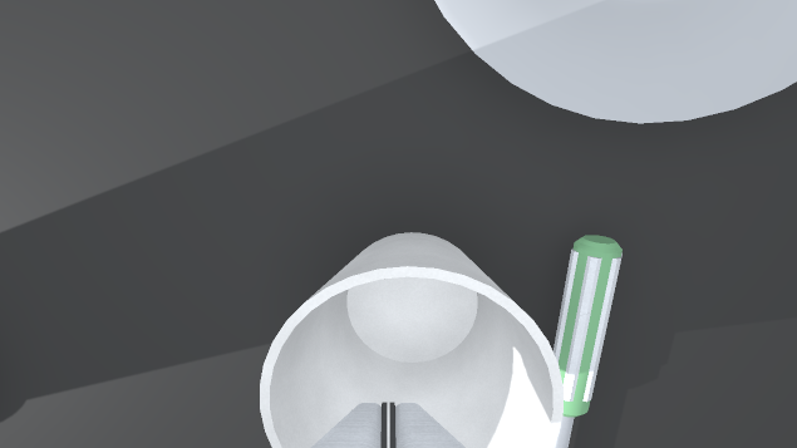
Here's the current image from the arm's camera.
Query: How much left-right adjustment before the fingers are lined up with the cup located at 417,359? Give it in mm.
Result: Right by 13 millimeters
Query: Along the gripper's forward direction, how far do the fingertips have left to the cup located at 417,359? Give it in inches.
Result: 2.9 inches
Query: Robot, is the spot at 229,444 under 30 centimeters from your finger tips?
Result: Yes
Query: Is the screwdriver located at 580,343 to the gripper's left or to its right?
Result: Right
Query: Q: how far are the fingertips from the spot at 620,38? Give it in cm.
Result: 15.2 centimeters
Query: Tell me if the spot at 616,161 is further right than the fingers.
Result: Yes
